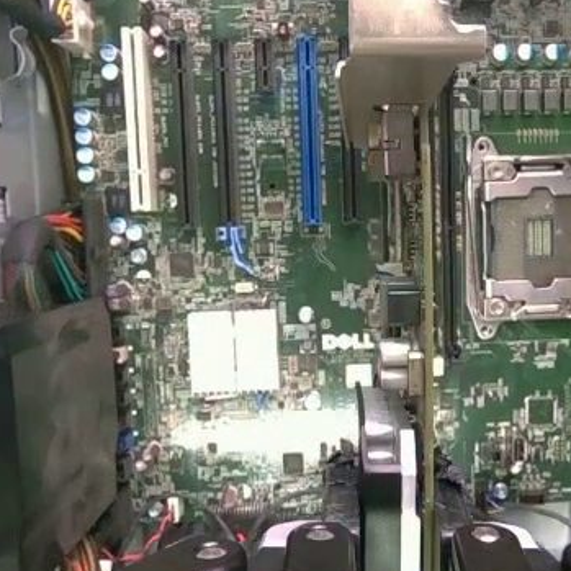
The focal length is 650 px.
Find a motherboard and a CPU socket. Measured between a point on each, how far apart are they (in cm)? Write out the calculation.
Motherboard: pixel (265, 264), depth ≈ 32.6 cm
CPU socket: pixel (537, 247), depth ≈ 33.0 cm
Gap across the image ≈ 13.9 cm
Depth gap = 33.0 − 32.6 = 0.4 cm
Distance = √(gap across the image² + depth gap²) = √(13.9² + 0.4²) = 13.9 cm
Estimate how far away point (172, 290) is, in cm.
32.4
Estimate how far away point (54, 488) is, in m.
0.241
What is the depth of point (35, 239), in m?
0.258
